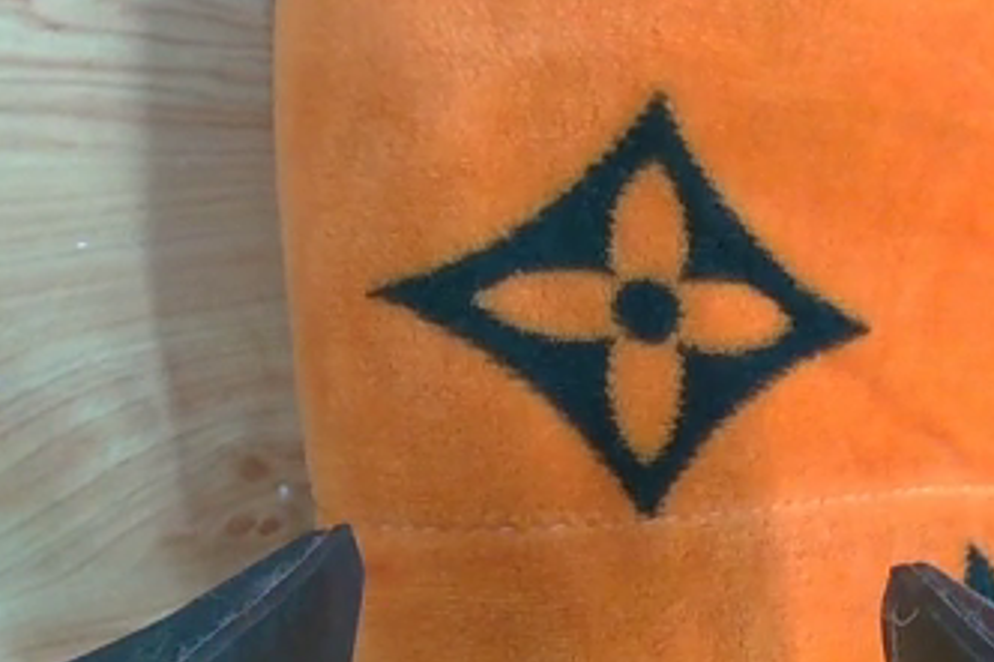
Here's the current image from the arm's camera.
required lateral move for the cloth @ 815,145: right
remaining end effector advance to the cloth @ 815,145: 66mm
